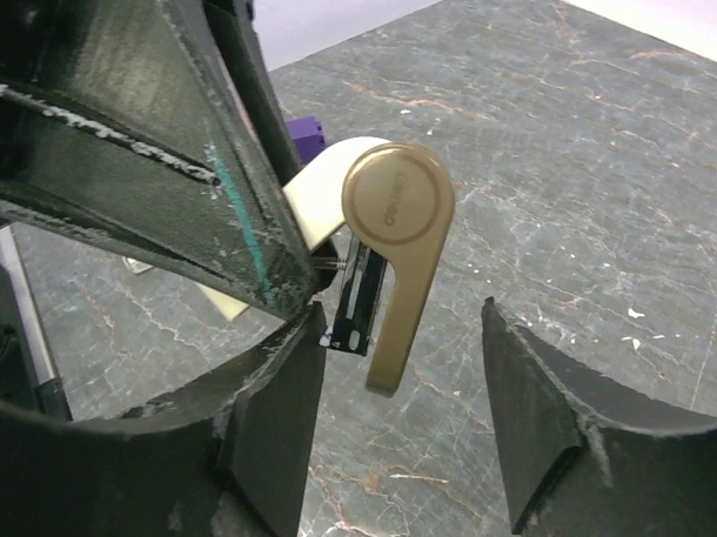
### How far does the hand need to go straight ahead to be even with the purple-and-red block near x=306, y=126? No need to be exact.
about 32 cm

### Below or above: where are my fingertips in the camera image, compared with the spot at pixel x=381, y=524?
above

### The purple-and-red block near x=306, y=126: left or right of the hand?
left

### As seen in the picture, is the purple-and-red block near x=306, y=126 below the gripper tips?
no

